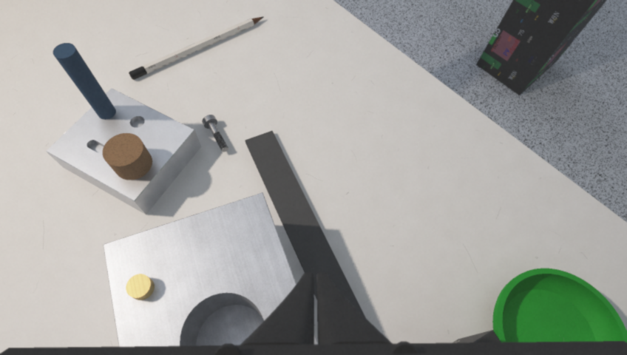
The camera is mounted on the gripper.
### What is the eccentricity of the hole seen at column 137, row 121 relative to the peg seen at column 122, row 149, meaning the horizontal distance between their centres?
Approx. 1.4 inches

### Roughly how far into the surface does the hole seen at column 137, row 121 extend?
Approx. 0.2 inches

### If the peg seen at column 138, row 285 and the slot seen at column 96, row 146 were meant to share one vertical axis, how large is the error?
Approx. 4.9 inches

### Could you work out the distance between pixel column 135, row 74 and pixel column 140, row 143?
Approx. 4.2 inches

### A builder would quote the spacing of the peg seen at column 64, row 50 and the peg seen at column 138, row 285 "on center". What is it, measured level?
Approx. 6.0 inches

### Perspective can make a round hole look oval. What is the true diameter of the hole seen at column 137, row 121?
Approx. 0.4 inches

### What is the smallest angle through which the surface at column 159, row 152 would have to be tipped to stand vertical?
Approx. 90°

